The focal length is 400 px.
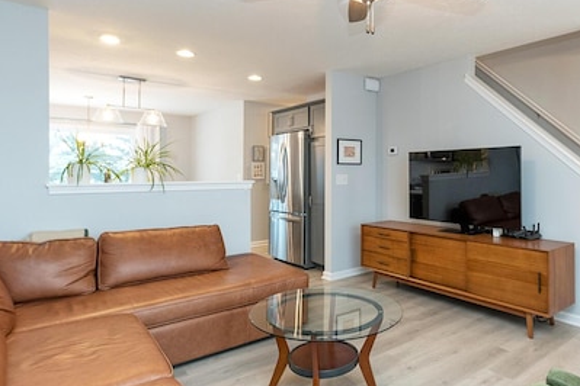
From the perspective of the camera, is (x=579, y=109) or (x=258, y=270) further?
(x=579, y=109)

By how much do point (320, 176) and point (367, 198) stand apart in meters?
0.66

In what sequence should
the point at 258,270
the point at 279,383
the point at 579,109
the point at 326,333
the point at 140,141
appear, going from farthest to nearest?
the point at 140,141, the point at 579,109, the point at 258,270, the point at 279,383, the point at 326,333

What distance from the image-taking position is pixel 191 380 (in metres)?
2.43

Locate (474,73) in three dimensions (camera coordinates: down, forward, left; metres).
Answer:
(-1.21, 3.95, -1.89)

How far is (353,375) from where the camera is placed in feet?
7.80

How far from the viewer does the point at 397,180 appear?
4.77 meters

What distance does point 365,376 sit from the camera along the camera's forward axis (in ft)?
6.83

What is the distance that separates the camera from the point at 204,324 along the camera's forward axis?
263 centimetres

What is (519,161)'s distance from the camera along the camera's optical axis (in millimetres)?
3274

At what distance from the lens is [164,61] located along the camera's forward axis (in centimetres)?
459

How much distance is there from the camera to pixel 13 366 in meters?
1.77

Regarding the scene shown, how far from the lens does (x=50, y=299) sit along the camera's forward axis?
266 centimetres

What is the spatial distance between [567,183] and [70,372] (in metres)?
3.60

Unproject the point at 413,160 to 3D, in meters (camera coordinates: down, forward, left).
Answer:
(-0.34, 4.19, -1.34)

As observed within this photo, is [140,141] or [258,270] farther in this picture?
[140,141]

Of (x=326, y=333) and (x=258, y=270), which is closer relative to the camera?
(x=326, y=333)

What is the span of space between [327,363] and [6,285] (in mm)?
1939

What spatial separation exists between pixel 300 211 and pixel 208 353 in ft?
9.37

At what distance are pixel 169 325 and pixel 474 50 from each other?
3537mm

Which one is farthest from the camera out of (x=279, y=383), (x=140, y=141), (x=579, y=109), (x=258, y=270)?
(x=140, y=141)

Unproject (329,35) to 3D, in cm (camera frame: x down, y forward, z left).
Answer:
(-135, 351, -36)

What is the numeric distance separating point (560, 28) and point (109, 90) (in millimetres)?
5755
